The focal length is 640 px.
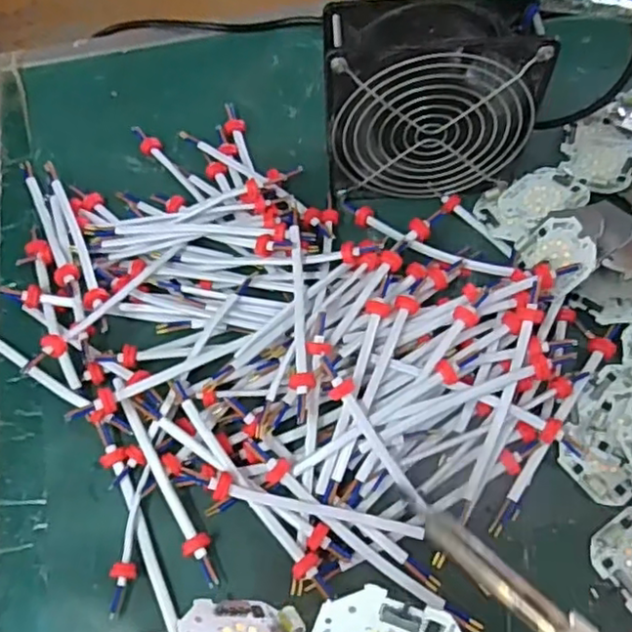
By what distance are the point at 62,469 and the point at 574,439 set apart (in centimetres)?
27.4

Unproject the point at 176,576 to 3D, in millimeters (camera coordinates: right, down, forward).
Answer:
(-69, 129, 317)

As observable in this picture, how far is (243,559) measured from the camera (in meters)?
0.319

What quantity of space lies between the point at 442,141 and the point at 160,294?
0.190 meters

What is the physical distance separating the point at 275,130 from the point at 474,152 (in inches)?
5.74

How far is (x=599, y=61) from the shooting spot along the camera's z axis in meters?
0.470

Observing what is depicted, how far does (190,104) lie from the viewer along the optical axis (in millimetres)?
462

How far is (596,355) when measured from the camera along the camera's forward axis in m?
0.350

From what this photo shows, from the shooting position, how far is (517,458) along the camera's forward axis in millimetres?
328

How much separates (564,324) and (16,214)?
35.6cm

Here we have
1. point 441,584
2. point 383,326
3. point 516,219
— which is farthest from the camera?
point 516,219

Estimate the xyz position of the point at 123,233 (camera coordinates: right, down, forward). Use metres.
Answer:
(-0.118, -0.051, 0.393)

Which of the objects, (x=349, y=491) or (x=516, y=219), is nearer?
(x=349, y=491)

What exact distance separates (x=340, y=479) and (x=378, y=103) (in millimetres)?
199

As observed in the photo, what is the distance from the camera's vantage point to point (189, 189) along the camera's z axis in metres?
0.420

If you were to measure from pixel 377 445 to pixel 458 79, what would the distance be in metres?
0.199

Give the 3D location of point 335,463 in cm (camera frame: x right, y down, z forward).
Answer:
(1.0, 7.5, 32.3)

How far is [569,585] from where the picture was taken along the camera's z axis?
30.8cm

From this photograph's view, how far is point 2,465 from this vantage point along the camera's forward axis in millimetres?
347

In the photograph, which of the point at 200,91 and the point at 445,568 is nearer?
the point at 445,568

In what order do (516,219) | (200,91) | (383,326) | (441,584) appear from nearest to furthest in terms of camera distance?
(441,584)
(383,326)
(516,219)
(200,91)

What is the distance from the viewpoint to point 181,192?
422mm
